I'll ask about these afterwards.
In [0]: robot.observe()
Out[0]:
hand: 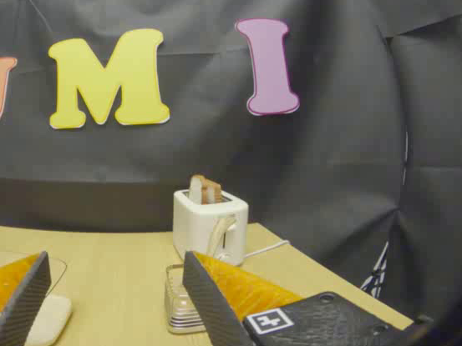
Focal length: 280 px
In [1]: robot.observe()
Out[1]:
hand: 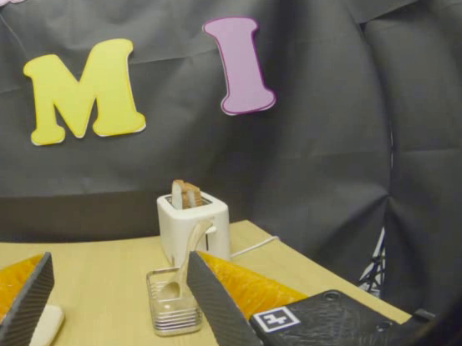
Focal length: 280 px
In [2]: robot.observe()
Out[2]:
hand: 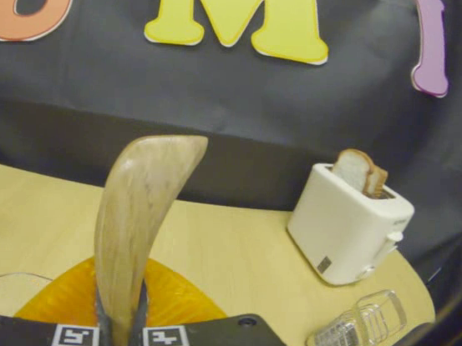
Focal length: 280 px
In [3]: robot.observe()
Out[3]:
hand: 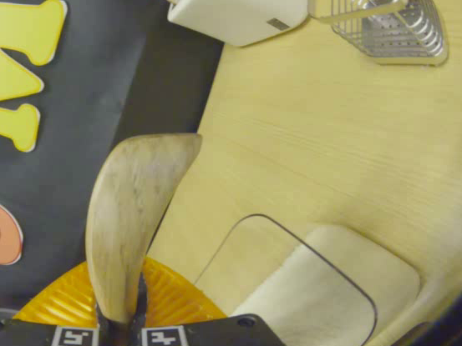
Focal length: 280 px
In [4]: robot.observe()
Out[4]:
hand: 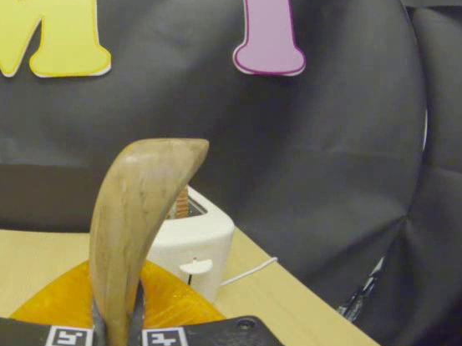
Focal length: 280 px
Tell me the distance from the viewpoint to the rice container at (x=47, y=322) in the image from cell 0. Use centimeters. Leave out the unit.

26.7

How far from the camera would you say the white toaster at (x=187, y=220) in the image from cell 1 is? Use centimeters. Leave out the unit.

50.9

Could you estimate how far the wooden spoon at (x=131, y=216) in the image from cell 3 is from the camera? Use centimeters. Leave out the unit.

8.4

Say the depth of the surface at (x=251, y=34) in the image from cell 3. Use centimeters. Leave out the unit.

42.7

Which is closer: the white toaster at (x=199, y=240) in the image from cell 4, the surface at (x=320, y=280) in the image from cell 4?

white toaster at (x=199, y=240) in the image from cell 4

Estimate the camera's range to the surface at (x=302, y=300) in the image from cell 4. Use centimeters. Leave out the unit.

37.7

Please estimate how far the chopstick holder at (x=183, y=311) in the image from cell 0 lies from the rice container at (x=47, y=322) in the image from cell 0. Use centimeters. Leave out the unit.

19.2

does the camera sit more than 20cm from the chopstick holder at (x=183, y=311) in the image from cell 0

yep

